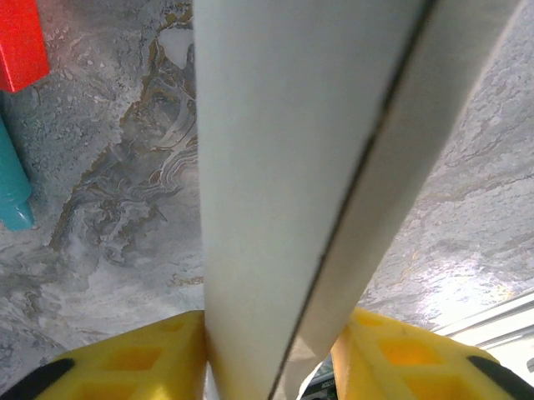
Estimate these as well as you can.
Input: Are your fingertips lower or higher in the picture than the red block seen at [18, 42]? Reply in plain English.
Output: In the picture, the fingertips appear lower than the red block seen at [18, 42].
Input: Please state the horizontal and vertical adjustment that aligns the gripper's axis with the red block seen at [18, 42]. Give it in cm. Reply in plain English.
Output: Before approaching the red block seen at [18, 42], the arm must first move 12.3 cm to the left and 7.4 cm up.
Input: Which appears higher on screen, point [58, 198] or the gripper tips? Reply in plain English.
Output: Point [58, 198] is higher in the shot.
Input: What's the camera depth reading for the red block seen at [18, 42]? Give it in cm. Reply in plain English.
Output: Relative to the camera, the red block seen at [18, 42] sits at a depth of 15.8 cm.
